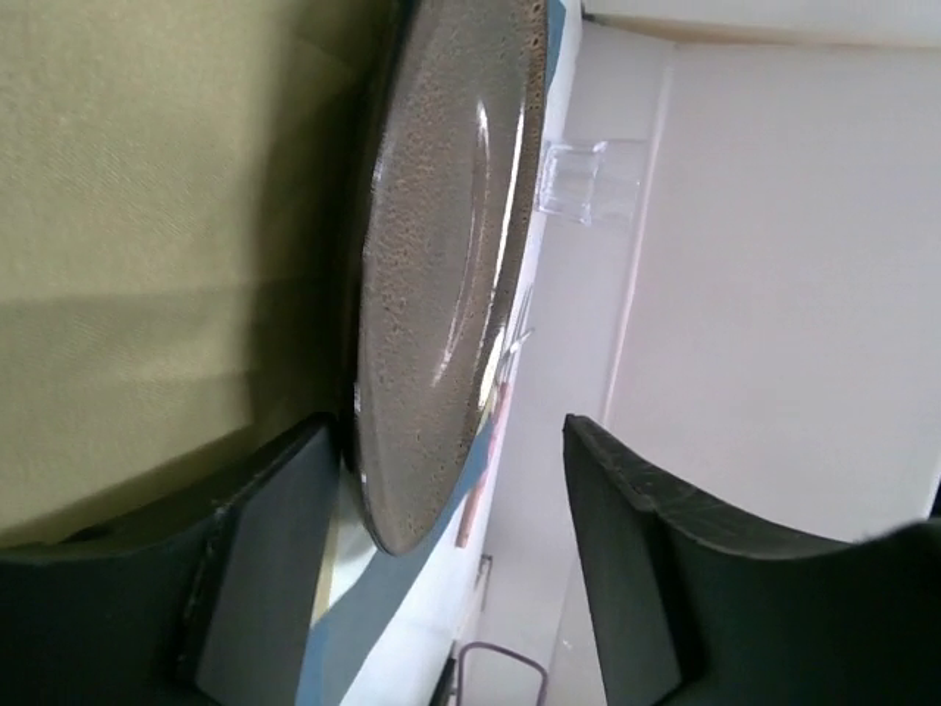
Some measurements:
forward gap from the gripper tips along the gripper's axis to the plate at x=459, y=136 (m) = 0.12
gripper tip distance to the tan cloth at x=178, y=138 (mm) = 89
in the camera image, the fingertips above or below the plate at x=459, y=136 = below
